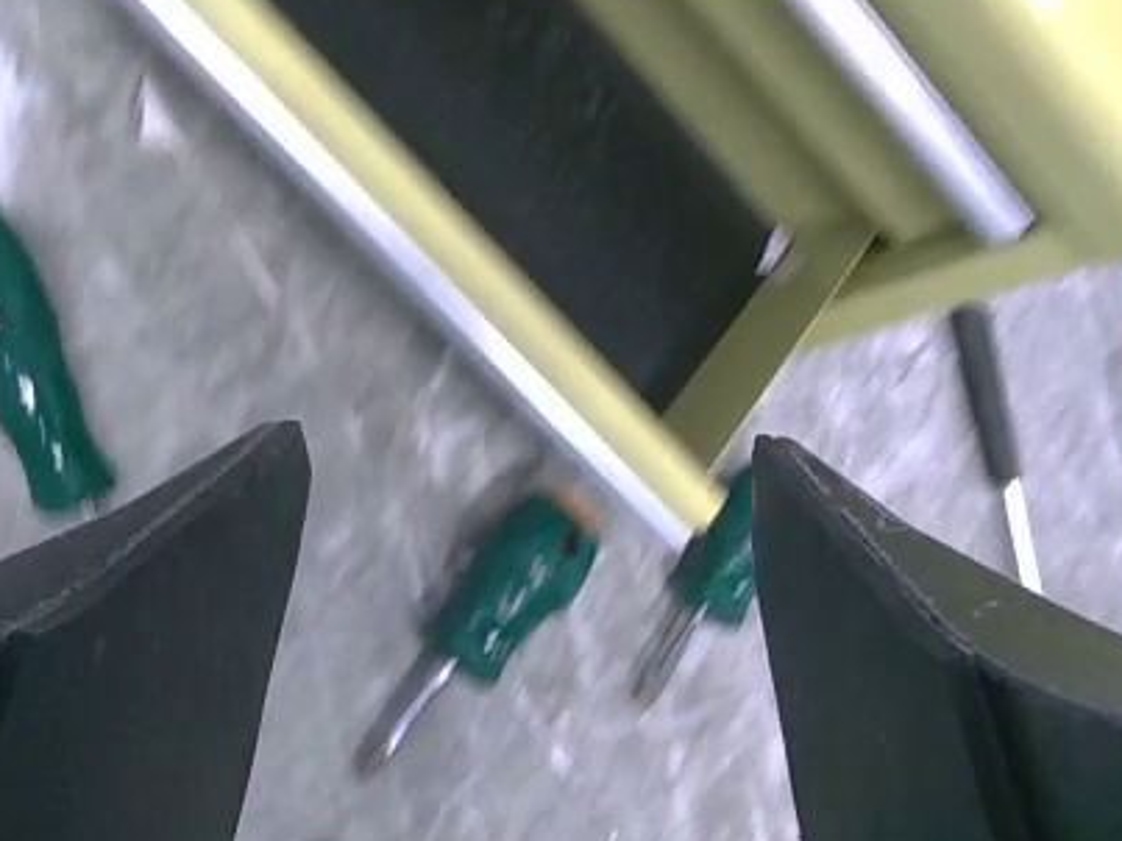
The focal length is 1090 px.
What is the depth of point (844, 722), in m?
0.100
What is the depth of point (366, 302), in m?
0.344
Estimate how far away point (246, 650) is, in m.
0.124
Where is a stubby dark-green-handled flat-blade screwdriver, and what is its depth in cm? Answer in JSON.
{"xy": [533, 558], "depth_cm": 32.1}
